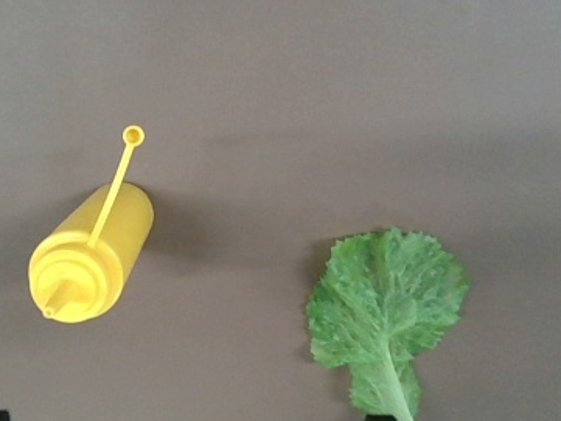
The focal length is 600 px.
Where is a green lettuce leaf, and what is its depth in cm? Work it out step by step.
Location: (389, 292)
Endpoints: (361, 409), (402, 232)
Size in the image = √((402 − 361)² + (409 − 232)²) = 182 px
True size ≈ 13.7 cm
Depth = focal length × true size ÷ size in the image = 600 × 13.7 ÷ 182 = 45.2 cm
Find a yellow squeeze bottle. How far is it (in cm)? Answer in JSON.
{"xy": [81, 264], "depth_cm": 28.8}
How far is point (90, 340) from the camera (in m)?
0.458
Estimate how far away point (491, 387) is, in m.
0.474
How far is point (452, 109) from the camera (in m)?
0.424
